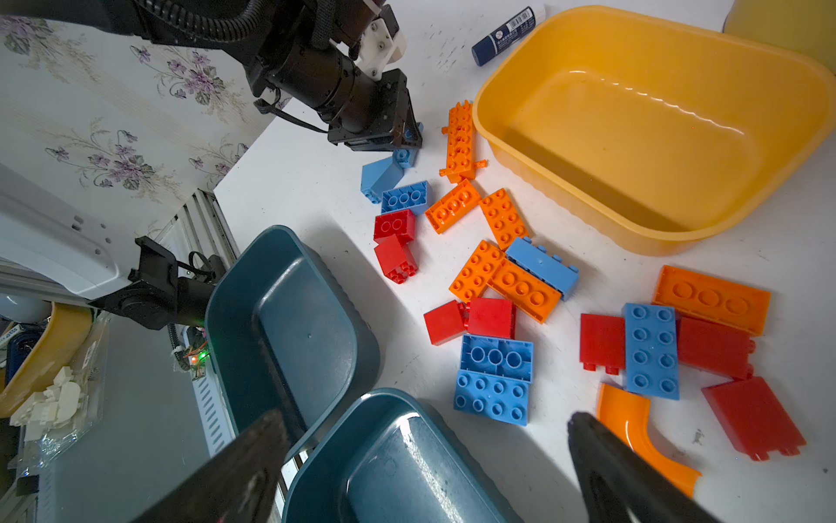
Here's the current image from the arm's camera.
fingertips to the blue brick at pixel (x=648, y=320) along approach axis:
0.12 m.
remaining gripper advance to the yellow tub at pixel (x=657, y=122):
0.25 m.
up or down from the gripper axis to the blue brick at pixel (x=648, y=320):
Down.
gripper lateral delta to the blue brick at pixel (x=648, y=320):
Right 0.18 m.
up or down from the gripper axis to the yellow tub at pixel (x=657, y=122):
Up.
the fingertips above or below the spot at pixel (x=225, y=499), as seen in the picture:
Above.
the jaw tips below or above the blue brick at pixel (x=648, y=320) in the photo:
Below.
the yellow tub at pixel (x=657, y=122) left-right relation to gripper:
Right.
